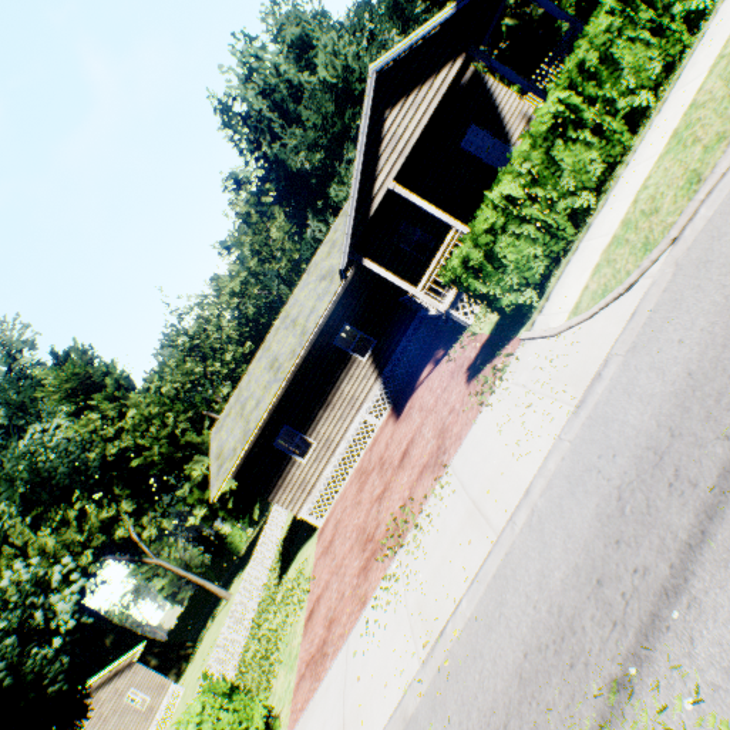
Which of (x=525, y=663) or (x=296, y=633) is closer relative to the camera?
(x=525, y=663)

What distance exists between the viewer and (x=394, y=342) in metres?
19.4

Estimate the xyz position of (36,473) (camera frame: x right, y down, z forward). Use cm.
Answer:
(-2611, 842, 3736)

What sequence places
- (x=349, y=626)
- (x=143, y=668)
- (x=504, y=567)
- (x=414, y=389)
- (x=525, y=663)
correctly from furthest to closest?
1. (x=143, y=668)
2. (x=414, y=389)
3. (x=349, y=626)
4. (x=504, y=567)
5. (x=525, y=663)

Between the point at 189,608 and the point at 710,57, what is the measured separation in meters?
80.6

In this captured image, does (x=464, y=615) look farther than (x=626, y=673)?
Yes

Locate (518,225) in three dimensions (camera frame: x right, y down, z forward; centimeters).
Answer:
(338, -309, 973)

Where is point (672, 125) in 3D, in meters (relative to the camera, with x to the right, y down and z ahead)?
(5.65, -4.41, 7.96)

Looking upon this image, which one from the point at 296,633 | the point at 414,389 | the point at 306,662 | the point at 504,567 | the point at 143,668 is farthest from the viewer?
the point at 143,668

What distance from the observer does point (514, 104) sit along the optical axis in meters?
18.5

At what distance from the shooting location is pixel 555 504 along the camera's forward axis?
18.9 ft

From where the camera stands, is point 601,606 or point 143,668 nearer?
point 601,606

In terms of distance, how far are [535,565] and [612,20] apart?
11.1 m

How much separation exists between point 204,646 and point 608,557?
45.8 metres

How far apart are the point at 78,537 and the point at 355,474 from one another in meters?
33.0

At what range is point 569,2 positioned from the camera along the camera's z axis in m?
19.0

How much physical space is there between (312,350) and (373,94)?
9994 millimetres

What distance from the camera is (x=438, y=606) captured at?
23.3ft

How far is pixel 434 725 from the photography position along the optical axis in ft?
19.2

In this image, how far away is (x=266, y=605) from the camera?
865 inches

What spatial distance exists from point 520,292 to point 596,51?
214 inches

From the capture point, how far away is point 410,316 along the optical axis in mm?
19290

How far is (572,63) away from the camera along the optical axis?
9221mm
